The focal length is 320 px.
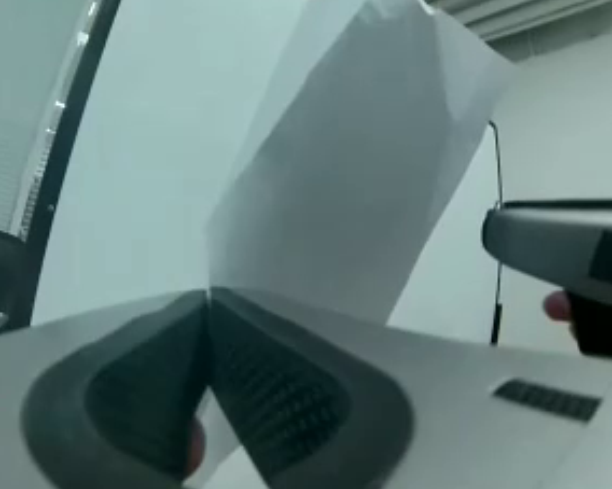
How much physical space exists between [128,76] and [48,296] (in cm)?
23.6

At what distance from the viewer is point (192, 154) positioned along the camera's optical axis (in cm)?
32.9

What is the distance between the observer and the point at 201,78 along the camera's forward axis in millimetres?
327

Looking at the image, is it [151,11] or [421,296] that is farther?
[421,296]

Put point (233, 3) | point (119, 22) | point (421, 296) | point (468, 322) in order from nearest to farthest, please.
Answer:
point (119, 22) → point (233, 3) → point (421, 296) → point (468, 322)

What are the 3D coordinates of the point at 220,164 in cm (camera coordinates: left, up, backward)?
(9.4, 8.8, -35.5)

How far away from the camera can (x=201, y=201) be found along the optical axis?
1.124 ft

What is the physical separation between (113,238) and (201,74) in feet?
0.698

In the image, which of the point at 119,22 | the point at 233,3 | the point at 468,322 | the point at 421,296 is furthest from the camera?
the point at 468,322

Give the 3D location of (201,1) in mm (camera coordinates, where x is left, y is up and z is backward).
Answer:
(117, 301, -313)

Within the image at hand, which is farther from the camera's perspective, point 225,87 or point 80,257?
point 225,87

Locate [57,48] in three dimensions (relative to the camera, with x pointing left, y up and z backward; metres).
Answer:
(0.896, 0.681, -0.800)

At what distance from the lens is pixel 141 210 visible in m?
0.297

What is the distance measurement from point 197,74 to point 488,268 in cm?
93.7

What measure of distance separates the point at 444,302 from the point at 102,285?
0.690 metres

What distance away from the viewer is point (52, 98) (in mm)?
830

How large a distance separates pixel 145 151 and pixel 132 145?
1.5cm

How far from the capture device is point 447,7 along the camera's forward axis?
179.8cm

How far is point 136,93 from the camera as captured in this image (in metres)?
0.276

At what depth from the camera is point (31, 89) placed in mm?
773

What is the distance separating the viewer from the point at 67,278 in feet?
0.839

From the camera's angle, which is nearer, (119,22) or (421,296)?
(119,22)

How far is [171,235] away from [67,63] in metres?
1.083
